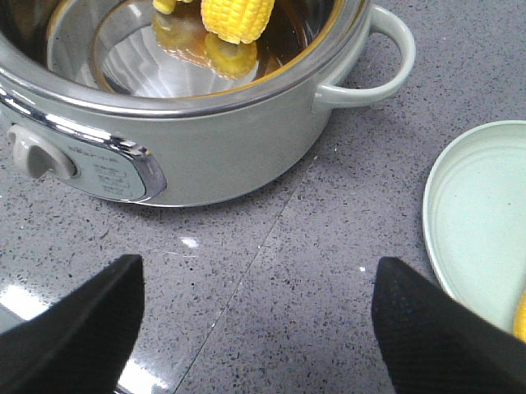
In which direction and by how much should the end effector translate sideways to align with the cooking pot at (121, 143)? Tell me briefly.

6.9cm to the left to line up with the cooking pot at (121, 143).

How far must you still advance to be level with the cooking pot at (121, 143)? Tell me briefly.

That'd be 9.5cm.

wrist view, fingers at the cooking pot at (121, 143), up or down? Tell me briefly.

Up, as the camera sees it.

